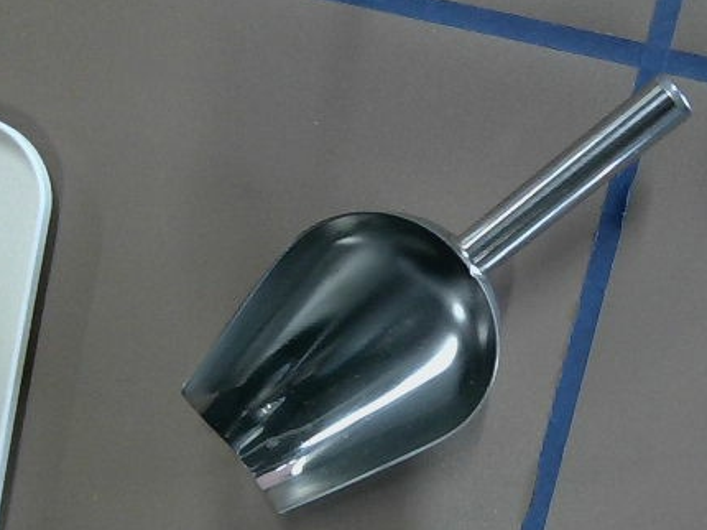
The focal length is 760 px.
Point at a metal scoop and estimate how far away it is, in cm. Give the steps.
Location: (352, 351)
Edge pixels: (234, 450), (680, 89)
Apparent size = sqrt((680 - 234)**2 + (450 - 89)**2) = 574 px
Real size ~ 23.2 cm
Distance = focal length * real size / apparent size = 760 * 23.2 / 574 = 30.7 cm
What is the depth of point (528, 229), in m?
0.278
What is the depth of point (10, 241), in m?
0.341
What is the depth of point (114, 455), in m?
0.351
